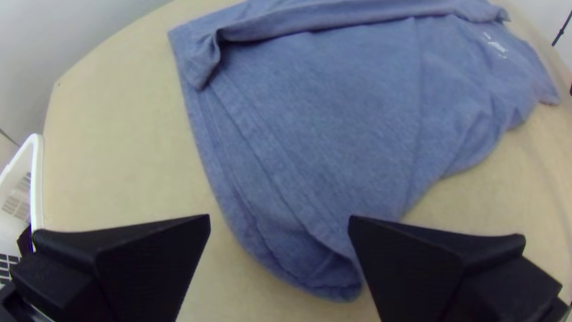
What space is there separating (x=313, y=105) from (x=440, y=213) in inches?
5.46

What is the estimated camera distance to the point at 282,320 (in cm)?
13.7

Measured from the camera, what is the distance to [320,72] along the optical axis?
0.678 feet

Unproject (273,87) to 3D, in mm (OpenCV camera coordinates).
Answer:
(-10, -65, 203)

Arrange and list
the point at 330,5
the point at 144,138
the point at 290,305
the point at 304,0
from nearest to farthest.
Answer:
1. the point at 290,305
2. the point at 144,138
3. the point at 330,5
4. the point at 304,0

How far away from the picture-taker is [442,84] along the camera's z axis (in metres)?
0.196

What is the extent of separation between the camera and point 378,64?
0.209 metres

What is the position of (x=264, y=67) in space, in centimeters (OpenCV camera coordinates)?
(-2.0, -8.8, 21.3)

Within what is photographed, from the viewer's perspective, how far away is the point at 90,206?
0.175m

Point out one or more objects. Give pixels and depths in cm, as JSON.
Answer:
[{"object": "shirt", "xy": [322, 108], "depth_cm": 19.2}]

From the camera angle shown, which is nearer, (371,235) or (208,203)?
(371,235)

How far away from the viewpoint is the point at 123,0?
0.327 meters

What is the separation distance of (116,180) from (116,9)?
427mm

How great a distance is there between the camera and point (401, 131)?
0.580ft

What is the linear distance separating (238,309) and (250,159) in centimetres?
11.2

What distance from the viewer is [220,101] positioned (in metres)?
0.204

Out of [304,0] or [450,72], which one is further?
[304,0]

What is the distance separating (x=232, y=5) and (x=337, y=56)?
0.162 metres
